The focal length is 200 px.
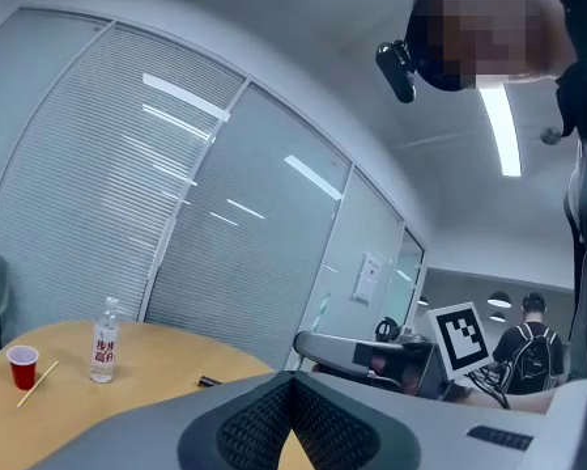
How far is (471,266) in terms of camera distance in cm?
227.8

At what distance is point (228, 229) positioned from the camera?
1.191m

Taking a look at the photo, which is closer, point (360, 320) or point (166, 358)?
point (166, 358)

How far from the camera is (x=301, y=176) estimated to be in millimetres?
1501

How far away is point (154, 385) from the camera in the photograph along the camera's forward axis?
0.383 metres

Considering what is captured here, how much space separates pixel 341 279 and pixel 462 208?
2.510 meters

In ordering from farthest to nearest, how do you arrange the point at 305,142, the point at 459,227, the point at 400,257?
the point at 459,227, the point at 400,257, the point at 305,142

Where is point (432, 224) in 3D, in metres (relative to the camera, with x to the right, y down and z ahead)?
(2.206, -0.236, 2.831)

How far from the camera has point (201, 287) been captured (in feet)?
3.556

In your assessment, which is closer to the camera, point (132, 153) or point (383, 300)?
point (132, 153)

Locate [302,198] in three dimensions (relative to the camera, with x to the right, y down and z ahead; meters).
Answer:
(0.069, -0.278, 1.500)

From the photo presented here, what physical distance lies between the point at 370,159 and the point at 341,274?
4.025 feet

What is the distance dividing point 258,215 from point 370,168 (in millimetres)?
1339

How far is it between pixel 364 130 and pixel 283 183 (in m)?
1.200

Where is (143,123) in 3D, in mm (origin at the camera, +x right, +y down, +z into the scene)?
(-844, -676, 929)

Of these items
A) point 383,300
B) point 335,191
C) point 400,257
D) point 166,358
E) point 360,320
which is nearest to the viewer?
point 166,358

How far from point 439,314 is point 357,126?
2.153m

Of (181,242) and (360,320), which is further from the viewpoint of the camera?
(360,320)

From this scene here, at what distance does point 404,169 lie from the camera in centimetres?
235.0

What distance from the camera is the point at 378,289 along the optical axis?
6.712 ft

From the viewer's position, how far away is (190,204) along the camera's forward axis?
107.5cm

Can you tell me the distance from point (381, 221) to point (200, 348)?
2.008 meters

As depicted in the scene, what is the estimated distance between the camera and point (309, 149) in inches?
61.04
